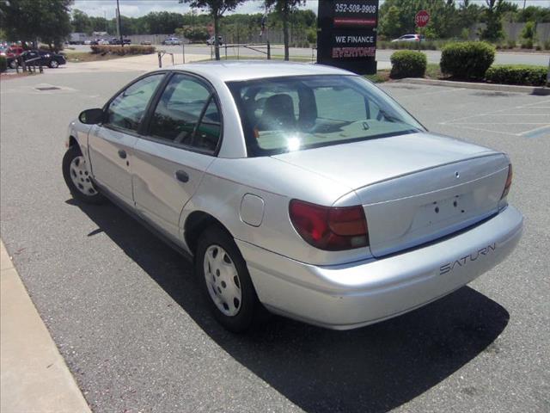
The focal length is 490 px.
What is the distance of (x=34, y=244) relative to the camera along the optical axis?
468 centimetres

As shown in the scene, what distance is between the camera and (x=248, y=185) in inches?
107

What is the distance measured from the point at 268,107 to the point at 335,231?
3.80ft

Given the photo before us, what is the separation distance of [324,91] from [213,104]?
907mm

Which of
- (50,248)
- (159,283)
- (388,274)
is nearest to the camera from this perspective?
(388,274)

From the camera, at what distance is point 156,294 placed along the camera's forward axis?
12.1ft

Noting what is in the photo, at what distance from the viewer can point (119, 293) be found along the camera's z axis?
12.2 ft

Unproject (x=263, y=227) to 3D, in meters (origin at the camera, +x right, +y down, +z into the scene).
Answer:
(-0.06, 0.11, 2.60)

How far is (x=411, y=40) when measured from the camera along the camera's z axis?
5806cm

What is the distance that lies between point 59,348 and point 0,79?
28787 millimetres

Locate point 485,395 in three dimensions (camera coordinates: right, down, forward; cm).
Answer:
(109, 97, 255)

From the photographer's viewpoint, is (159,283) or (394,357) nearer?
(394,357)

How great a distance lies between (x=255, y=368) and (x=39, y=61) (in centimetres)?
3931

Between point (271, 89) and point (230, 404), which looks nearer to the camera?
point (230, 404)

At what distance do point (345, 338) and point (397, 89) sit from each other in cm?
1466

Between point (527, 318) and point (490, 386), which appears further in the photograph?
point (527, 318)

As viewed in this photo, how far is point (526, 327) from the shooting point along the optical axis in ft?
10.2

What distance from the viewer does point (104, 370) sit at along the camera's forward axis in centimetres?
286

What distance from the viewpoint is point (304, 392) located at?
261cm

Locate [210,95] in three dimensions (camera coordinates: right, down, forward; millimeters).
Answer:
(-425, -738, 3273)

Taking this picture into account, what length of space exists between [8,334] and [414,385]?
8.79 feet

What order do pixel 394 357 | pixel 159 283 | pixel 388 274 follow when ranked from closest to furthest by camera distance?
pixel 388 274 < pixel 394 357 < pixel 159 283

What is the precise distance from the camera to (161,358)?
2.94 meters
